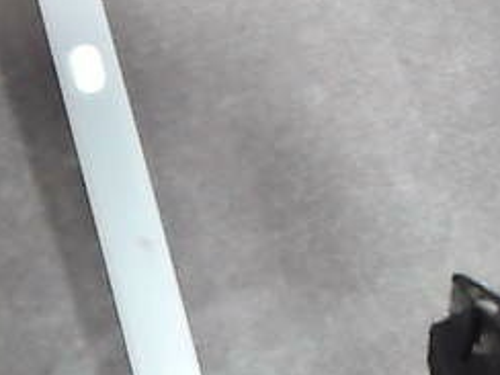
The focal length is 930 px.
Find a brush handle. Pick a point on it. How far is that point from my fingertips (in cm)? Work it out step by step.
Where the fingertips would meet: pixel (215, 345), depth ≈ 12.3 cm
Brush handle: pixel (126, 214), depth ≈ 26.9 cm
Forward = object depth - fingertip depth = 26.9 - 12.3 = 14.6 cm
Right of the fingertips ≈ -2.5 cm
Down from the fingertips ≈ -0.3 cm
Distance = √(forward² + right² + down²) = √(14.6² + (-2.5)² + (-0.3)²) = 14.8 cm
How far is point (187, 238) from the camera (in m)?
0.28
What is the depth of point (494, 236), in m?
0.29
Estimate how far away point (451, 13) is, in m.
0.32
